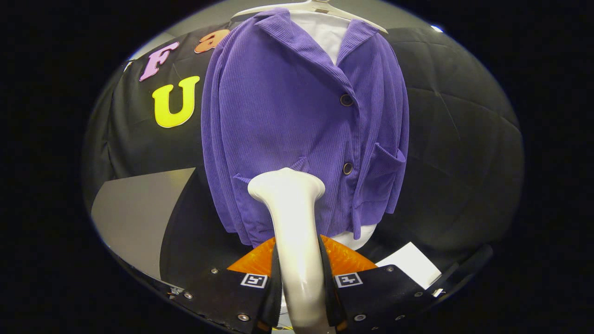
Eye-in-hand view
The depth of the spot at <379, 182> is 28 centimeters.
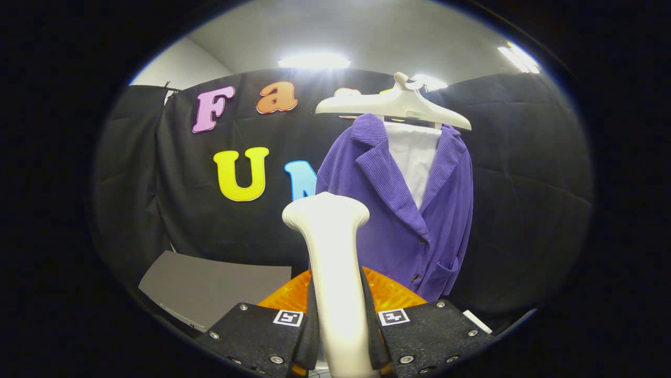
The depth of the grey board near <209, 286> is 29 centimeters.
